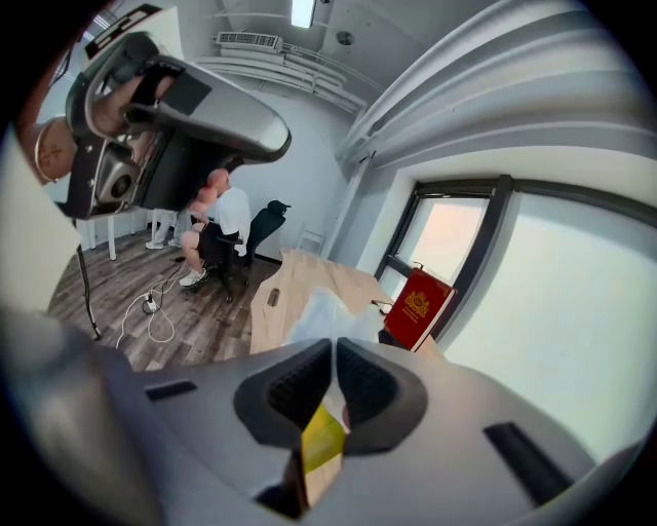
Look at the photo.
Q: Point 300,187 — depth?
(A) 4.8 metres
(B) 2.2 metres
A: B
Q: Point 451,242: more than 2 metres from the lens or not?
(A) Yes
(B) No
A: B
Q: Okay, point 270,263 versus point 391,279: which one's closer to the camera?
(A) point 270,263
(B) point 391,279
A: B
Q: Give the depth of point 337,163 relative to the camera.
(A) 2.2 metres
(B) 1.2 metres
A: A
